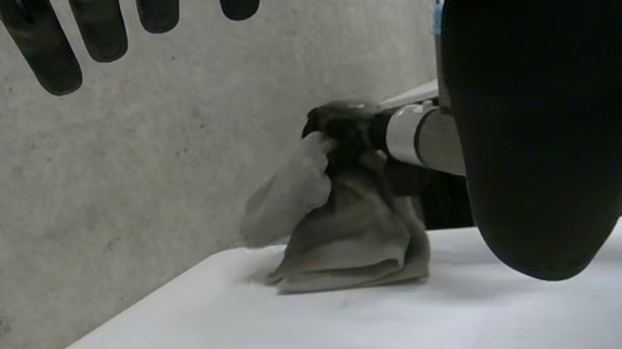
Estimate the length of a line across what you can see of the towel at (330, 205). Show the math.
True size ~ 19.2 cm
Opposite edges: (323, 135), (340, 288)
Size in pixels = sqrt((340 - 323)**2 + (288 - 135)**2) = 154 px
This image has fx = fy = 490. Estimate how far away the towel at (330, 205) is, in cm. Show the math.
Depth = focal length * true size / size in pixels = 490 * 19.2 / 154 = 61.1 cm
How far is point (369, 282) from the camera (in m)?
0.604
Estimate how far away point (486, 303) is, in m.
0.484
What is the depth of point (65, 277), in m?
0.718
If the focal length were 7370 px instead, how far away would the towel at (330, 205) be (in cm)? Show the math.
Depth = focal length * true size / size in pixels = 7370 * 19.2 / 154 = 918.9 cm
